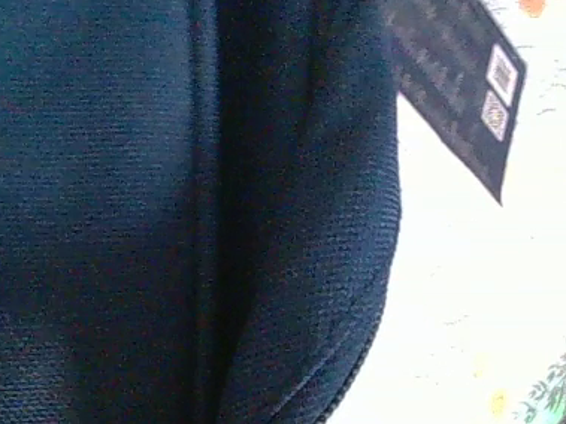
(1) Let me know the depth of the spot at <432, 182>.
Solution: ~37.9 cm
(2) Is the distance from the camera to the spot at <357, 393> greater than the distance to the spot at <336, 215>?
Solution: yes
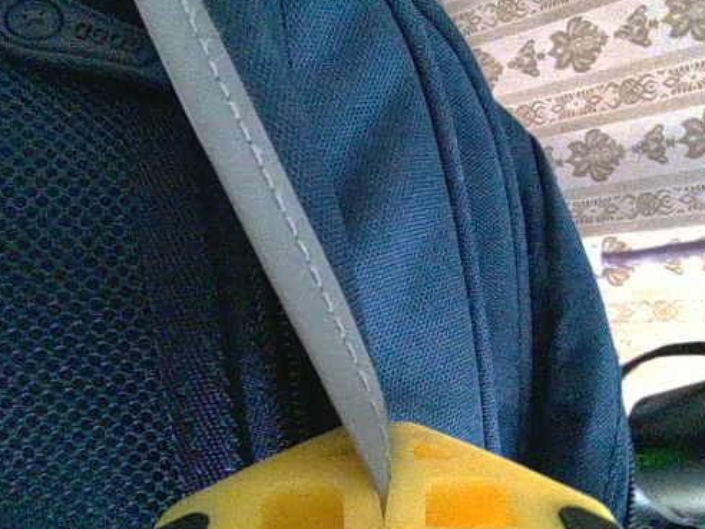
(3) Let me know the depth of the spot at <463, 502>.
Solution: ~7.2 cm
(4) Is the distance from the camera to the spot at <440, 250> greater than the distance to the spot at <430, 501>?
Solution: yes
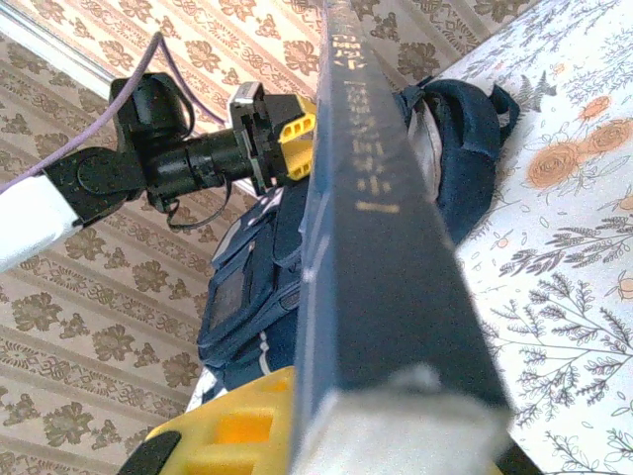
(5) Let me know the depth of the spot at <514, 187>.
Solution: ~33.9 cm
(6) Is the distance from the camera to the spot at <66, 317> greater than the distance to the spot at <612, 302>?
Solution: yes
